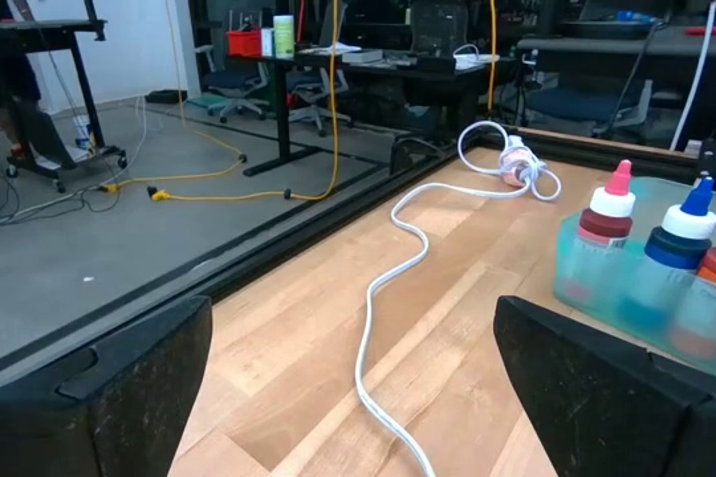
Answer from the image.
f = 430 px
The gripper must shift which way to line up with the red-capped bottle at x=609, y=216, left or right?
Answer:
Looks like right.
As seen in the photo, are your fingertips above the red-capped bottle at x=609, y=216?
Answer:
No.
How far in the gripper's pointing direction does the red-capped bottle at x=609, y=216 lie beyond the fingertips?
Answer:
About 21.2 centimeters, forward only.
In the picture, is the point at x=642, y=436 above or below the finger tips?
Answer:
In the picture, the point at x=642, y=436 is below the finger tips.
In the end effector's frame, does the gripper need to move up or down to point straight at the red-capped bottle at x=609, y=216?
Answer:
It's down in the gripper's frame.
